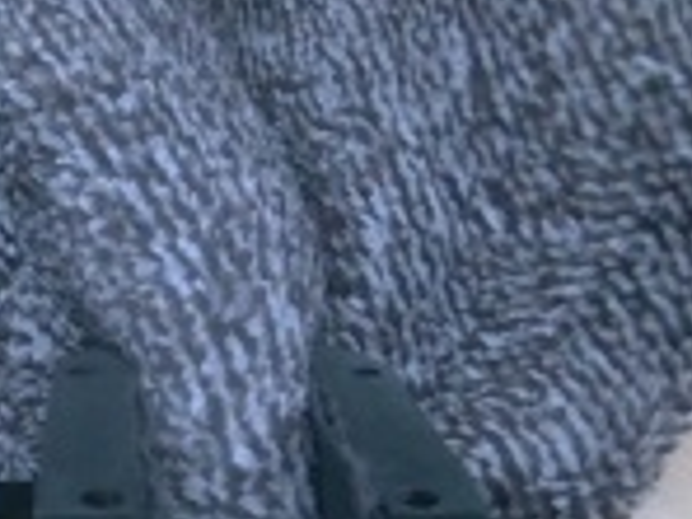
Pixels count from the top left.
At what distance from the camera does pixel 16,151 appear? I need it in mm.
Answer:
105 millimeters
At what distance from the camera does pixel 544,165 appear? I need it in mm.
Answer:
113 millimeters
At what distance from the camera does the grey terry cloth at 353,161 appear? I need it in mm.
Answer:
122 millimeters
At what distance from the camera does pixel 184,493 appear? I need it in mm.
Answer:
88 millimeters
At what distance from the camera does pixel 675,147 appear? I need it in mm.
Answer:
107 millimeters
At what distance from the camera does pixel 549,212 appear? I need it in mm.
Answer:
110 millimeters
